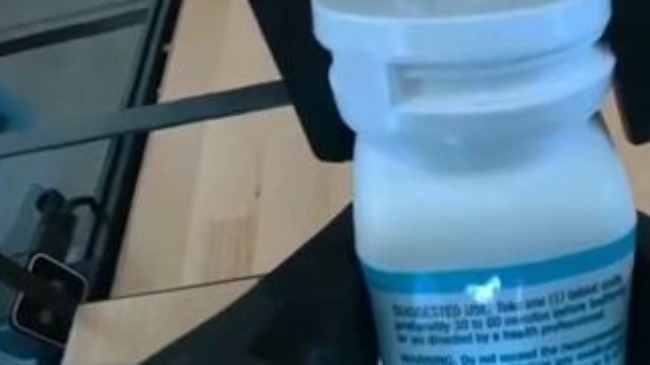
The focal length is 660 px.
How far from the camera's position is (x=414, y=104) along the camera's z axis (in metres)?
0.074

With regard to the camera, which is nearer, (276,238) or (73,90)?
(276,238)

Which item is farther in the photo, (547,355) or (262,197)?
(262,197)

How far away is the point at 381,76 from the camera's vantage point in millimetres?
74

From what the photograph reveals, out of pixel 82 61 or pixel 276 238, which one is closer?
pixel 276 238

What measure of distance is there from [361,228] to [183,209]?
0.384 m

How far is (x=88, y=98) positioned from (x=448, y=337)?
6.239ft

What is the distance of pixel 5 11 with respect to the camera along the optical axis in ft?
7.375

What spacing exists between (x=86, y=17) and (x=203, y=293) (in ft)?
6.284

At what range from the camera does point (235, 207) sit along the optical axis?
1.443 ft

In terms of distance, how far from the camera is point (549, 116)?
7.1cm

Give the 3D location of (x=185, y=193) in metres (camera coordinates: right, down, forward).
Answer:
(-0.090, 0.006, 0.462)

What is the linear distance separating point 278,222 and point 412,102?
0.351m

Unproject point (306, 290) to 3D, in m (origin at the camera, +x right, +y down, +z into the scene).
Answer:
(-0.002, 0.011, 0.073)

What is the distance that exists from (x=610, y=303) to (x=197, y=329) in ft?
0.158

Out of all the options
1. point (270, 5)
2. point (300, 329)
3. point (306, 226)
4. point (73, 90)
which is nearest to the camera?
point (300, 329)

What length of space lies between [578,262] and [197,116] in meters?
0.172

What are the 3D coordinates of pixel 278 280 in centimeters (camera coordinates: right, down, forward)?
(-0.5, 1.1, 7.6)

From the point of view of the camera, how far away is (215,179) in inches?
18.07

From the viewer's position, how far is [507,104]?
0.070m

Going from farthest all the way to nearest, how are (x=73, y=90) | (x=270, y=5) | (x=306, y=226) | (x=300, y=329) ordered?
(x=73, y=90), (x=306, y=226), (x=270, y=5), (x=300, y=329)

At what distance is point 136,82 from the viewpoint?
539 mm

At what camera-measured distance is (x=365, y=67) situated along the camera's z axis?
0.075 meters
